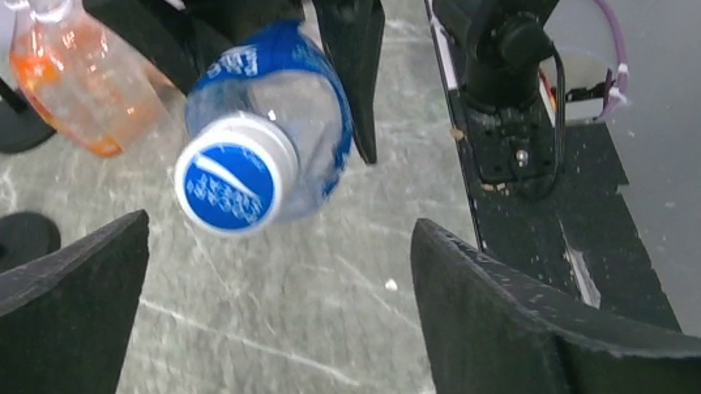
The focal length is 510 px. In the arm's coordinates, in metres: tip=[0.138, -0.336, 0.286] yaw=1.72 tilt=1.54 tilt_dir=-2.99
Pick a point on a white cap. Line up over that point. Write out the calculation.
White cap: pixel (236, 172)
Going straight down, the gripper lands at: (279, 229)
Offset right in the picture ~ -0.003 m
Offset up in the picture ~ 0.001 m
Picture right, in the arm's axes = (cos(yaw), sin(yaw)) = (cos(1.72), sin(1.72)) = (-0.149, 0.989)
Picture up, in the arm's axes = (-sin(yaw), cos(yaw)) = (-0.989, -0.149)
Move = offset right * picture right + offset up * picture up = -0.003 * (-0.149, 0.989) + 0.001 * (-0.989, -0.149) = (-0.001, -0.003) m
Target = tip + move = (0.138, -0.336) + (-0.001, -0.003) = (0.137, -0.339) m
Distance to move = sqrt((-0.001)**2 + (-0.003)**2) = 0.003 m
Lined up before moving (within 0.02 m)? 0.003 < 0.02, so yes
